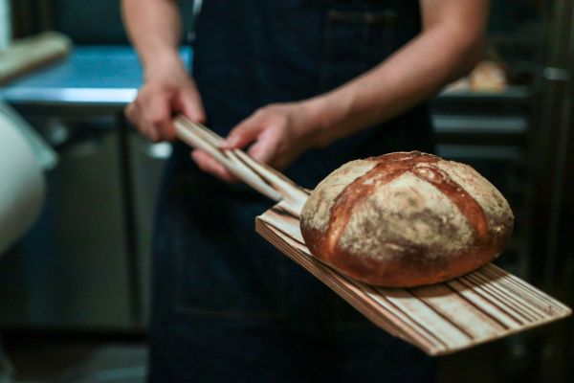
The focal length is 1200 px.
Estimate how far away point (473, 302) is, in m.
1.326
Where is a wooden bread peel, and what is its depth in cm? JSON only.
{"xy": [392, 308], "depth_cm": 132.2}
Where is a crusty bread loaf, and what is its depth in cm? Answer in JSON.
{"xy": [405, 220], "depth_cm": 135.7}
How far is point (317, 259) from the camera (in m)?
1.435
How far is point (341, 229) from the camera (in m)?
1.401
